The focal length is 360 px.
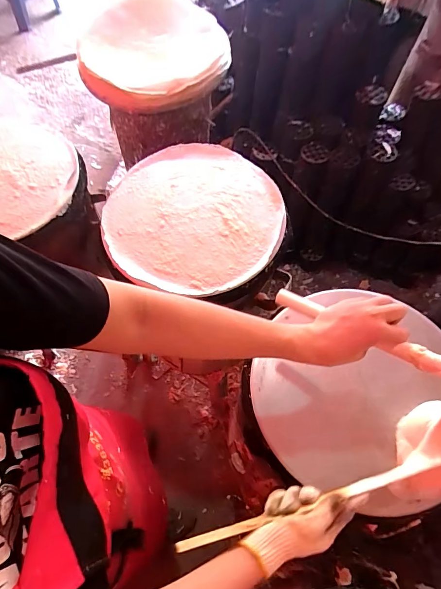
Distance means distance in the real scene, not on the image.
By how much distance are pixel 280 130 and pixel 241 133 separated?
0.158 m

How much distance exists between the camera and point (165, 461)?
1.337m

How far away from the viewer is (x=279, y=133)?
1.583m

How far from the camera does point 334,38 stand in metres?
1.317

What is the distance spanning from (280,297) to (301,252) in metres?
1.241

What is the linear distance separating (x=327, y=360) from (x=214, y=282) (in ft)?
1.004

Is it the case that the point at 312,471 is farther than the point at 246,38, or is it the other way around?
the point at 246,38

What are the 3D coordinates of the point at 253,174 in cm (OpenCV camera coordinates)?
(7.0, -25.2, 83.5)

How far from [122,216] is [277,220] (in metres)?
0.323

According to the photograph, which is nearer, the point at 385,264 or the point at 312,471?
the point at 312,471

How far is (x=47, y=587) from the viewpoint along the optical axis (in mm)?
230

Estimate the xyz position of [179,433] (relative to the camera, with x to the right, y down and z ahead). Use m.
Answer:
(-0.165, 0.565, 1.358)

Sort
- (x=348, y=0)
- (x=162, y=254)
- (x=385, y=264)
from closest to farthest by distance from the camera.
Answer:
(x=162, y=254) → (x=348, y=0) → (x=385, y=264)

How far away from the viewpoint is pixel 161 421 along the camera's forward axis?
1388 millimetres

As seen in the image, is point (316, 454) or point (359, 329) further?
point (316, 454)

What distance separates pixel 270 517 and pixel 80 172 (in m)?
0.792

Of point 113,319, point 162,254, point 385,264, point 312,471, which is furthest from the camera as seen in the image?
point 385,264

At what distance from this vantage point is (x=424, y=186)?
1513 millimetres

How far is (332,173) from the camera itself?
139.8cm

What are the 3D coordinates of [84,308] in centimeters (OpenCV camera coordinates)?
(-11.2, 1.4, 28.8)

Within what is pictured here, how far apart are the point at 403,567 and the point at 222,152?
141.1cm

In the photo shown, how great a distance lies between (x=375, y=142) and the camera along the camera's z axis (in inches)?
54.14

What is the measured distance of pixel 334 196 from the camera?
1.483m
